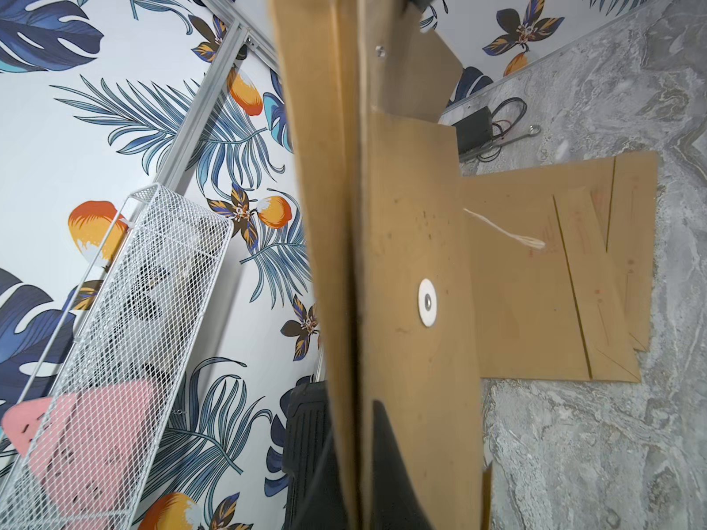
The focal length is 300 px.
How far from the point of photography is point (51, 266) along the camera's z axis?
380 mm

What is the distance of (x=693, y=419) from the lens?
27.6 cm

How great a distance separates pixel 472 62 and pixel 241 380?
2.513ft

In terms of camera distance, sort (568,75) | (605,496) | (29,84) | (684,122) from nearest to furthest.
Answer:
(605,496)
(684,122)
(29,84)
(568,75)

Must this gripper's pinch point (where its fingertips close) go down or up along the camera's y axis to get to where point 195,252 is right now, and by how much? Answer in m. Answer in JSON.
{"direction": "up", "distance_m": 0.062}

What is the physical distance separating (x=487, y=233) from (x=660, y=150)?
0.229m

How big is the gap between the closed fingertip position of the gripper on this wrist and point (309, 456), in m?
0.450

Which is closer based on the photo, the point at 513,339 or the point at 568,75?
the point at 513,339

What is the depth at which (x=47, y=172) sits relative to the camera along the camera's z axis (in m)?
0.389

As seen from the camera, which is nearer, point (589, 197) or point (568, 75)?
point (589, 197)

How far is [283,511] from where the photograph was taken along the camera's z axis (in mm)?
591

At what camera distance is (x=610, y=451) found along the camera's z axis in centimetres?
30.7

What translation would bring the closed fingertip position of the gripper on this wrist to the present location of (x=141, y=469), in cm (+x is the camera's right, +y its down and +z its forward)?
(-22.3, 15.2, 22.8)

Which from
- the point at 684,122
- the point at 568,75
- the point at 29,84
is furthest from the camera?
the point at 568,75

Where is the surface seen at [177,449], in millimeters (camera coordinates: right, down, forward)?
(-265, 260, 471)

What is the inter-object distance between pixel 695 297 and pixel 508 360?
0.199m

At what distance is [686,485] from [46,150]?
0.781m

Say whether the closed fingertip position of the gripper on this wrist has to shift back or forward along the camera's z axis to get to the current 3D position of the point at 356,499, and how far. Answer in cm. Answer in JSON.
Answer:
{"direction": "back", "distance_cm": 3.3}

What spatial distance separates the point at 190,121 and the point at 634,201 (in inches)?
26.28

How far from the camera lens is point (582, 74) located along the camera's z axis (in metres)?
0.464

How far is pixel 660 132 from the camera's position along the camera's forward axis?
1.197 ft

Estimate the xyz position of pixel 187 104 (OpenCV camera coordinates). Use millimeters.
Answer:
(-300, -275, 538)

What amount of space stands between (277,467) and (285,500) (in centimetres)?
6.3

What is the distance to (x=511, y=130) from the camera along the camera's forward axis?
0.522 meters

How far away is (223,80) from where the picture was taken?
1.850 ft

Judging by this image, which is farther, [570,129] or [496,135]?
[496,135]

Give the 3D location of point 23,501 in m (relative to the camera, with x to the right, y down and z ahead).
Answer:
(-0.291, 0.196, 0.284)
